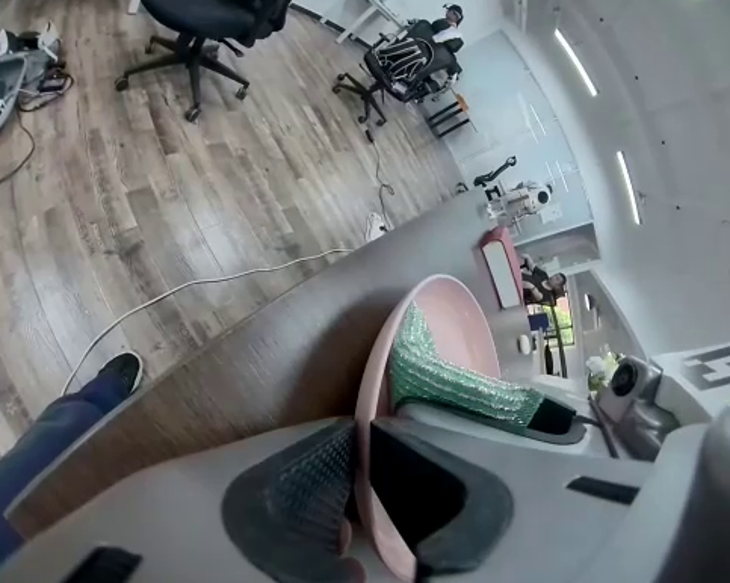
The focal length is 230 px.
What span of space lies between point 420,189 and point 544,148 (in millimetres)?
3293

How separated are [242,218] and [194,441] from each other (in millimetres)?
989

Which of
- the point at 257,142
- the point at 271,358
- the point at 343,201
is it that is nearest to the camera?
the point at 271,358

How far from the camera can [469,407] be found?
95mm

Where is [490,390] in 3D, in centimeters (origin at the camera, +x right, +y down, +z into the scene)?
(5.9, 4.6, 9.4)

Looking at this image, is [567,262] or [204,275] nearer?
[204,275]

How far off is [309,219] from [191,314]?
713 millimetres

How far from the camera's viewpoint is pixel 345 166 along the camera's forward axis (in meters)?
1.47

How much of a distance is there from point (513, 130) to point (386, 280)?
17.117 ft

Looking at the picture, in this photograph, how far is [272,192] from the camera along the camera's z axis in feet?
3.29

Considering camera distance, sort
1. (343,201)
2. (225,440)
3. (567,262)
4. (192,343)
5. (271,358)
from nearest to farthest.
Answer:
1. (225,440)
2. (271,358)
3. (192,343)
4. (343,201)
5. (567,262)

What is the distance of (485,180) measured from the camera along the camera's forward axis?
346.9 centimetres

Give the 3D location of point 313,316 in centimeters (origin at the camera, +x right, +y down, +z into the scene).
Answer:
(-2.8, 1.3, 12.1)

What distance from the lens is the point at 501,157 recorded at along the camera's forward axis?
3.74 metres

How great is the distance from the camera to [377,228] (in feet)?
5.08

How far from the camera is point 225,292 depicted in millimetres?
763

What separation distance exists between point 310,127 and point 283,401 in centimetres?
168.2

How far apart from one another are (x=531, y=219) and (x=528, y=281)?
2376 millimetres

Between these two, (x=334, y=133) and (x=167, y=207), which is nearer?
(x=167, y=207)

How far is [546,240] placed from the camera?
13.959 feet

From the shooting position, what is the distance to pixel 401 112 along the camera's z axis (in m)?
2.67

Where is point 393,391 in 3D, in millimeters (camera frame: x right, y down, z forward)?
(16, 56, 120)

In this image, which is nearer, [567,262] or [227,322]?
[227,322]
